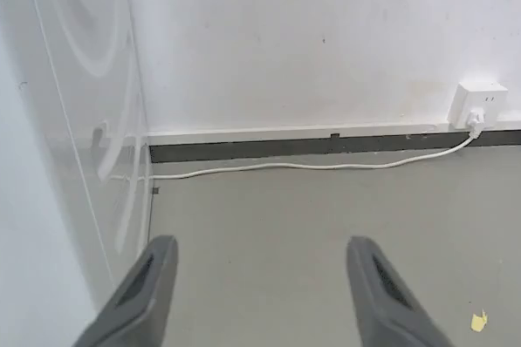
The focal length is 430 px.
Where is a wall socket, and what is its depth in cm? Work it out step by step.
Position in the image: (479, 94)
Opposite edges: (451, 105), (503, 105)
Size in the image = 503 − 451 = 52 px
Real size ≈ 10.8 cm
Depth = focal length × real size ÷ size in the image = 430 × 10.8 ÷ 52 = 89.3 cm
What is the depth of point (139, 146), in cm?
72.1
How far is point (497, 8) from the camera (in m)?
0.79
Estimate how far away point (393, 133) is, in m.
0.93
